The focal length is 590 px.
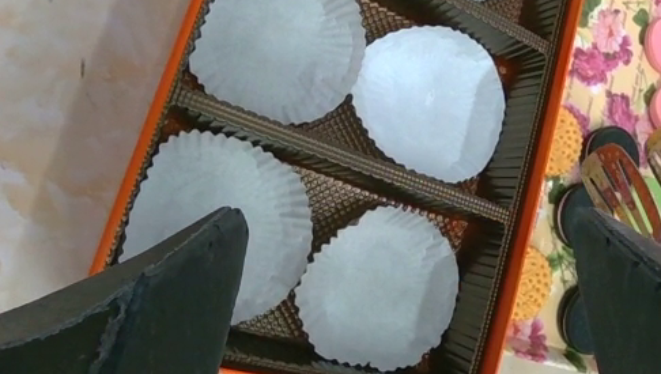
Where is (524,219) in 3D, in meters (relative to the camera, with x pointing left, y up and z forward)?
(-0.108, -0.018, 0.319)

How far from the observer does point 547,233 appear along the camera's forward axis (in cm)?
38.2

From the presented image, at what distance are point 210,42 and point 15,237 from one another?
0.12 metres

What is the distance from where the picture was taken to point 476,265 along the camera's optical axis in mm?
336

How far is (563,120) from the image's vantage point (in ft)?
1.23

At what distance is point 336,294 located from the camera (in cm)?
32.6

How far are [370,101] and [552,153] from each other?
0.433 ft

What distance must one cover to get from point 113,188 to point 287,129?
0.09 metres

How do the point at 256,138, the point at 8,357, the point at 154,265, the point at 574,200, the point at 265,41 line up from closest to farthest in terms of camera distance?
the point at 8,357, the point at 154,265, the point at 256,138, the point at 265,41, the point at 574,200

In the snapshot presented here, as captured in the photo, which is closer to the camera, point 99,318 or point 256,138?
point 99,318

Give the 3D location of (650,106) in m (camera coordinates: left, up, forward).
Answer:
(-0.241, 0.060, 0.412)

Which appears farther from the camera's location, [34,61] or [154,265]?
[34,61]

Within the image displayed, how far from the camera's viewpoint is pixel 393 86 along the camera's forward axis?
340 mm

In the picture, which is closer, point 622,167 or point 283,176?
point 283,176

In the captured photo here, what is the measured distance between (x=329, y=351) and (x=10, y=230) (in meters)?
0.16

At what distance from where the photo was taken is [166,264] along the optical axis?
10.9 cm

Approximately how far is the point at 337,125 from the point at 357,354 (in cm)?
12.4

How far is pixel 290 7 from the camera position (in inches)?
12.67

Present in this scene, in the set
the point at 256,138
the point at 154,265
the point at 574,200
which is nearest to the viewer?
the point at 154,265

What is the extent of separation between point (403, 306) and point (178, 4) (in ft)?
0.67

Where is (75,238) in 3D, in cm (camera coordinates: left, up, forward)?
(11.7, -2.3, 29.3)

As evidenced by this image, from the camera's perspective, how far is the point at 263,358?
284 mm

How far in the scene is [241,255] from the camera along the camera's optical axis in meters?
0.15
